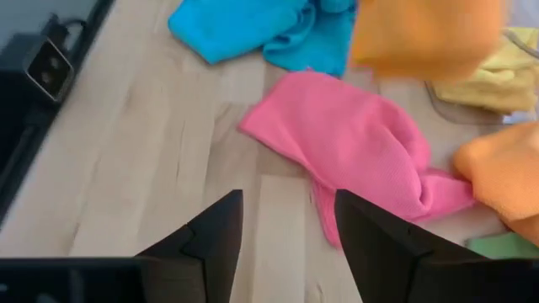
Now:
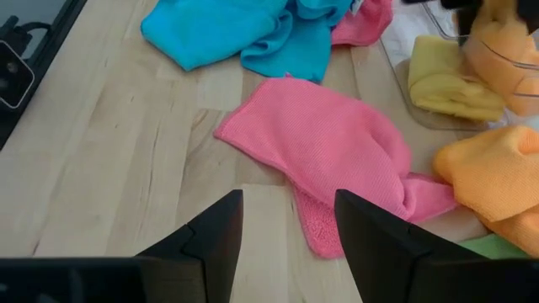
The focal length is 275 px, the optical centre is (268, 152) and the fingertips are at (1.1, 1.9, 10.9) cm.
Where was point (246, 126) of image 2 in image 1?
[268, 119]
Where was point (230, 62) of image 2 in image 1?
[253, 56]
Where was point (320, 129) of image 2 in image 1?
[339, 123]
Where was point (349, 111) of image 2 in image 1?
[368, 105]
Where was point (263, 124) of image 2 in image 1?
[283, 118]
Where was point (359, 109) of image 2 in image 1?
[378, 104]
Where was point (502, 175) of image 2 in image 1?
[524, 173]
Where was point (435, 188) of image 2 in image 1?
[454, 184]
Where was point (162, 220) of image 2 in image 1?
[187, 206]
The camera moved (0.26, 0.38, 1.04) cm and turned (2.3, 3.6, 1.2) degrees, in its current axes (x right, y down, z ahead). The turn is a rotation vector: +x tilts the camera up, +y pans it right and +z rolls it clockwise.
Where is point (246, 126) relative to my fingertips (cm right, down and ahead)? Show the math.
Same point in image 1: (268, 119)
Lens distortion: small
Corrected for the turn = (268, 119) rotated by (-2.3, -3.6, -1.2) degrees = (250, 130)
Disparity in x = 250 - 246 = 4 px, too small to triangulate
Depth ≈ 26.7 cm
Right of the camera = (x - centre x) × depth / focal length = (246 - 268) × 26.7 / 275 = -2.1 cm
Down from the camera = (y - centre y) × depth / focal length = (126 - 152) × 26.7 / 275 = -2.5 cm
From the fingertips = (right, down, depth) - fingertips = (-2.1, -2.5, 26.7) - (1.1, 1.9, 10.9) = (-3.2, -4.4, 15.8) cm
Would the fingertips close on that exact spot? no
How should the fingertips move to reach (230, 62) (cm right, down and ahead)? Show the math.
Same point in image 1: (253, 56)
Lens distortion: small
Corrected for the turn = (253, 56) rotated by (-2.3, -3.6, -1.2) degrees = (234, 68)
Disparity in y = 68 - 62 = 6 px, too small to triangulate
Depth ≈ 31.5 cm
Right of the camera = (x - centre x) × depth / focal length = (230 - 268) × 31.5 / 275 = -4.4 cm
Down from the camera = (y - centre y) × depth / focal length = (62 - 152) × 31.5 / 275 = -10.3 cm
From the fingertips = (right, down, depth) - fingertips = (-4.4, -10.3, 31.5) - (1.1, 1.9, 10.9) = (-5.5, -12.2, 20.6) cm
Would the fingertips close on that exact spot? no
